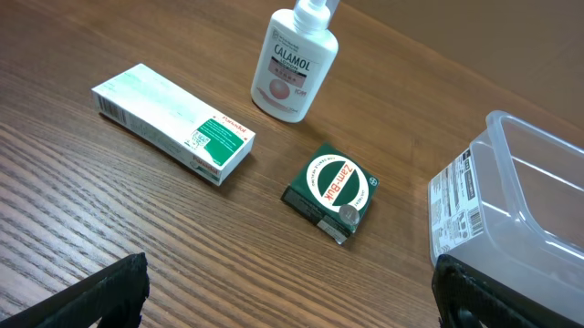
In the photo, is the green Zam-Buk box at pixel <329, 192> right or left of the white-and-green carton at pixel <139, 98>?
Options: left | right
right
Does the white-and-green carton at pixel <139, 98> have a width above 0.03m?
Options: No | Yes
Yes
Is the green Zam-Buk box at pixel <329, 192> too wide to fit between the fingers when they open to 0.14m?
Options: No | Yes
No
